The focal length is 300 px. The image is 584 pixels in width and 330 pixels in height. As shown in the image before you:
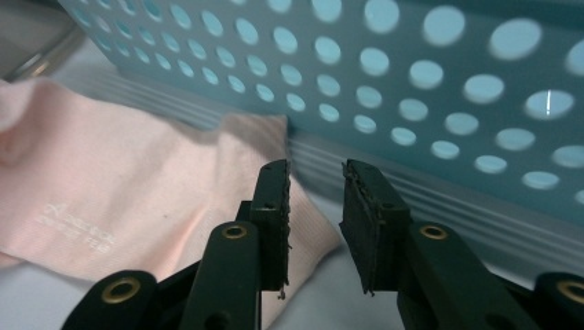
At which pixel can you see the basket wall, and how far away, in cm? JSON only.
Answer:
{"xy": [413, 68], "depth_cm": 8.4}

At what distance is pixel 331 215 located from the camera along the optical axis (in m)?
0.117

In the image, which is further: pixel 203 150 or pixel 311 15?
pixel 203 150

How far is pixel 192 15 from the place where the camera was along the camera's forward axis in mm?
109

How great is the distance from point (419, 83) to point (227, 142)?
7.7cm

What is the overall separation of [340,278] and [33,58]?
0.774 feet

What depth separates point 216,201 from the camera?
116 millimetres

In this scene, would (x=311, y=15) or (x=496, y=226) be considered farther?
(x=496, y=226)

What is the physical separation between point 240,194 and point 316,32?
6.3 centimetres

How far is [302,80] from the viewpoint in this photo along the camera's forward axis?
0.111 metres

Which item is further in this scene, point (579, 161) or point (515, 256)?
point (515, 256)

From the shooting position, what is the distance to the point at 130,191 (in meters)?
0.131

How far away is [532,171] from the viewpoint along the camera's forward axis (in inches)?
3.76

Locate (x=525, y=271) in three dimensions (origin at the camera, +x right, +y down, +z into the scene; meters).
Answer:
(0.081, 0.037, 0.103)

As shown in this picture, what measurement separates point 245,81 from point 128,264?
0.278 feet

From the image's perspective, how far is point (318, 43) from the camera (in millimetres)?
92

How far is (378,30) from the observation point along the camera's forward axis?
80 mm

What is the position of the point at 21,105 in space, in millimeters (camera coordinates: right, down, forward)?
(-124, -28, 137)
